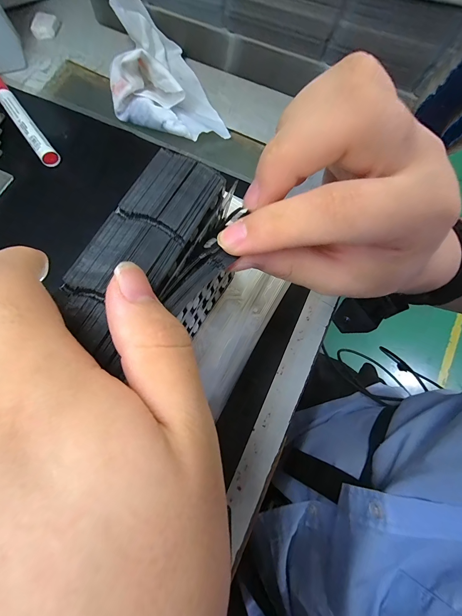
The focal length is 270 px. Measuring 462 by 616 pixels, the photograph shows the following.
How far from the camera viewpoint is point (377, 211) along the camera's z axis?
0.090 meters

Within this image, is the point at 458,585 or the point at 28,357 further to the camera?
the point at 458,585

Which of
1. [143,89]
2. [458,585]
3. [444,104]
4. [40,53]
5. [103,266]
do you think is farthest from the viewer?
[40,53]

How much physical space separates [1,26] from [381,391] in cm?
66.8

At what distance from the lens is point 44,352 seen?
0.224ft

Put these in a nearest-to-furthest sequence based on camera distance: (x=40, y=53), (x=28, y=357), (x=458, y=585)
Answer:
1. (x=28, y=357)
2. (x=458, y=585)
3. (x=40, y=53)

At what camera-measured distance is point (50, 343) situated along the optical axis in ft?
0.232

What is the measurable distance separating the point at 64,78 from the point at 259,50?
8.70 inches

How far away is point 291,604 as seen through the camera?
0.304 meters

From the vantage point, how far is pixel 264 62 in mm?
277

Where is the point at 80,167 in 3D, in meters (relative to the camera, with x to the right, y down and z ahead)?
(-0.219, -0.205, 0.391)

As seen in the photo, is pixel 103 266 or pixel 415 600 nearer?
pixel 103 266

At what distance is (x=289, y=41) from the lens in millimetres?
248

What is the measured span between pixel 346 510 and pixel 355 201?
0.285 metres

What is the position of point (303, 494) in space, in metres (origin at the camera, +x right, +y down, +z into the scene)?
(0.083, 0.213, 0.319)

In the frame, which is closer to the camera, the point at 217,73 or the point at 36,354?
the point at 36,354

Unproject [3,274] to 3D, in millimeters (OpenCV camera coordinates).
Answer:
(-64, -10, 76)

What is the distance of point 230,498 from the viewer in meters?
0.209

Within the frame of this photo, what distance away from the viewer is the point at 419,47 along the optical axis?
21.8 cm

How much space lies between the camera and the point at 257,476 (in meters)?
0.213

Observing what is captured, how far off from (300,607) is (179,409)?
37.7 cm

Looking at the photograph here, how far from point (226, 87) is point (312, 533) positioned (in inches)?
19.76

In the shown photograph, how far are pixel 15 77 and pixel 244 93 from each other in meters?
0.259
